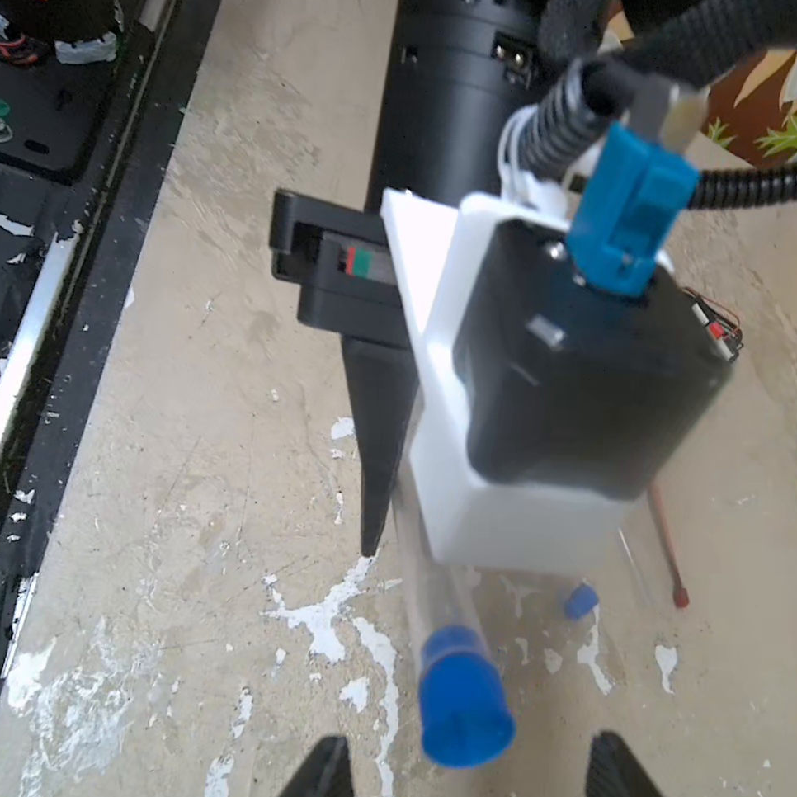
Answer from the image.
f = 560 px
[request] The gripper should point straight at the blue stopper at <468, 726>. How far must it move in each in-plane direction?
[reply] left by 0.1 cm, up by 0.5 cm
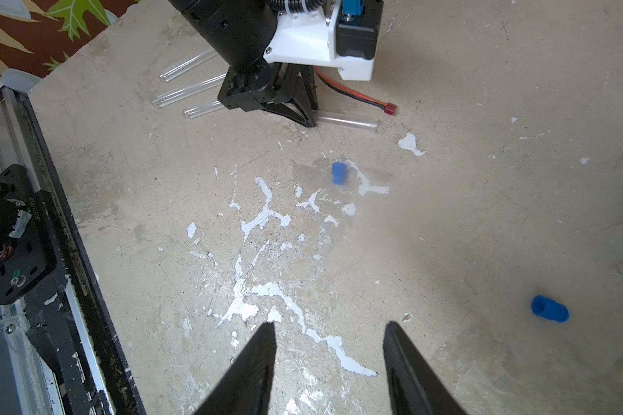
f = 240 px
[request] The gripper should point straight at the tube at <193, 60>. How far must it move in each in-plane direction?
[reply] left by 21.5 cm, up by 10.1 cm
